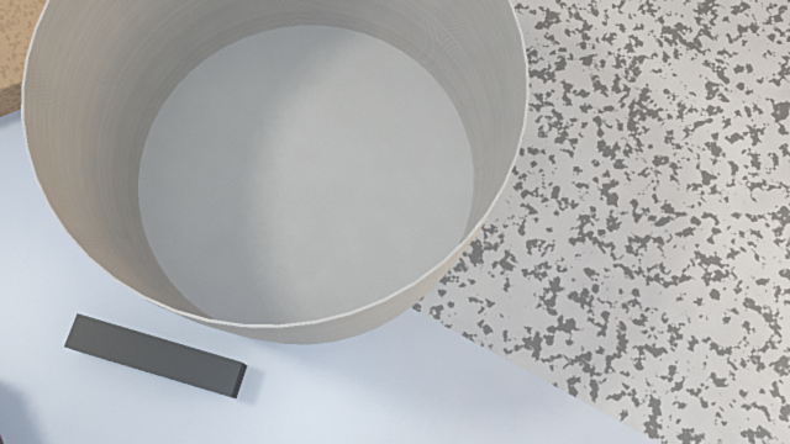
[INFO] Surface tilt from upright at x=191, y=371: 90 degrees
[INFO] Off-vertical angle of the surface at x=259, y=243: 90 degrees
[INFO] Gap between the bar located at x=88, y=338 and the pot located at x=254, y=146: 1.3 cm
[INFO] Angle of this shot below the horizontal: 74 degrees
